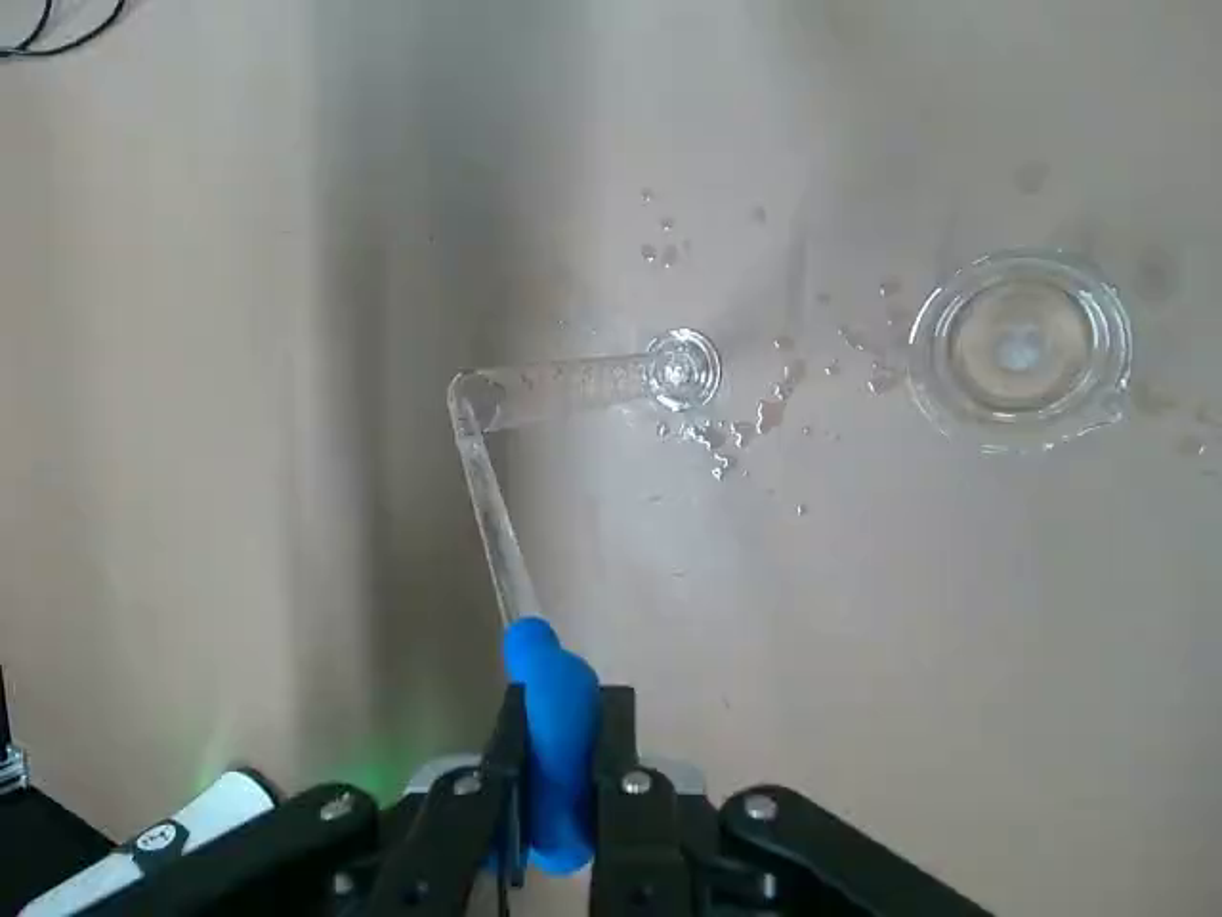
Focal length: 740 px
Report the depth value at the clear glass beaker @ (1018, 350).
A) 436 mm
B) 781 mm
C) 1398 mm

A

